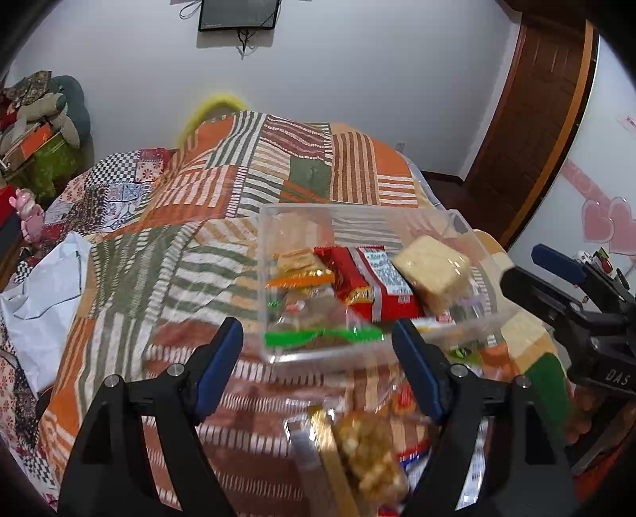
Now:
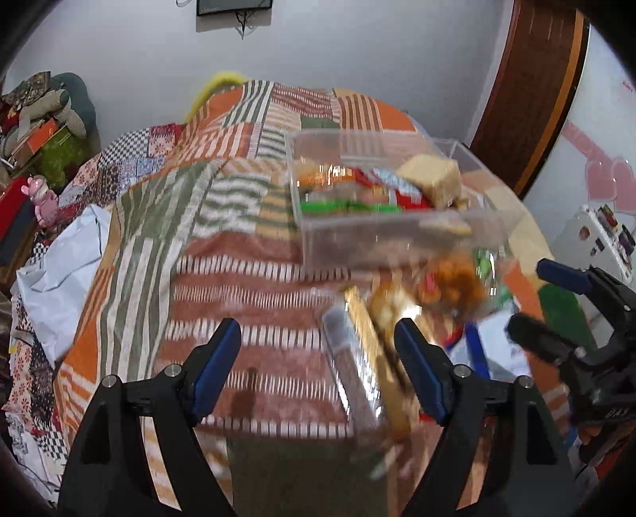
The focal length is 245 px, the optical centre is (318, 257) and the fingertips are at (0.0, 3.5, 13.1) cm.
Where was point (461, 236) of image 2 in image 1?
[451, 336]
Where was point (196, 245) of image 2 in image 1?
[166, 332]
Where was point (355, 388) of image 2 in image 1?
[317, 501]
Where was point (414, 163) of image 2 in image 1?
[413, 256]
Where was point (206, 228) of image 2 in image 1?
[176, 311]
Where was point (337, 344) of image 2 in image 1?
[302, 465]
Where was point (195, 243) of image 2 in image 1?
[165, 329]
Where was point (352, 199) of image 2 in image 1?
[327, 326]
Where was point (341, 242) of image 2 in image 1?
[310, 358]
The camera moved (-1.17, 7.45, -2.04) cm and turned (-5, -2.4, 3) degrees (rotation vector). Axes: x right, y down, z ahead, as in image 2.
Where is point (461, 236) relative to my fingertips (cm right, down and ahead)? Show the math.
Match in image 1: (451, 336)
Lens distortion: too large to triangulate
Depth by eye ≈ 21.6 cm
Right of the camera ≈ 14.4 cm
Down from the camera ≈ -2.1 cm
Offset = (right, down, depth) − fingertips = (14.4, -2.1, 21.6) − (0.0, 3.5, 13.1) = (14.4, -5.6, 8.5) cm
Between the fingers? no
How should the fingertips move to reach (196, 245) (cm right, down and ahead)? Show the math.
Match in image 1: (166, 332)
Lens distortion: too large to triangulate
Depth by eye ≈ 22.9 cm
Right of the camera ≈ -12.5 cm
Down from the camera ≈ -1.2 cm
Offset = (right, down, depth) − fingertips = (-12.5, -1.2, 22.9) − (0.0, 3.5, 13.1) = (-12.5, -4.7, 9.8) cm
Between the fingers? no
